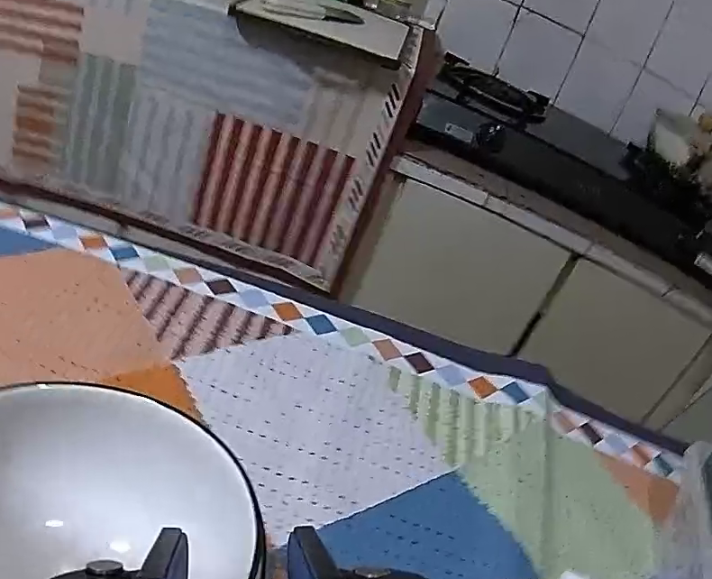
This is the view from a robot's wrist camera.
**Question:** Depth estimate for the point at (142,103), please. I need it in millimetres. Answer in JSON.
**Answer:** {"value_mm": 1116}

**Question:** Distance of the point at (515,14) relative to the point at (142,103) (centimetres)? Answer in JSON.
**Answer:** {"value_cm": 81.3}

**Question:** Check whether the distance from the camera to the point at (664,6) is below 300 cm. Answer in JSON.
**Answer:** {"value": true}

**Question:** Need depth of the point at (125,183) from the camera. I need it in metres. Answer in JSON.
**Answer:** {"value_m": 1.201}

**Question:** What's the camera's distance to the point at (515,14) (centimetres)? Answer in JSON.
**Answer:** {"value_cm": 136.5}

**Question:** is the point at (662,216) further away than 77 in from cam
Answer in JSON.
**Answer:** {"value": false}

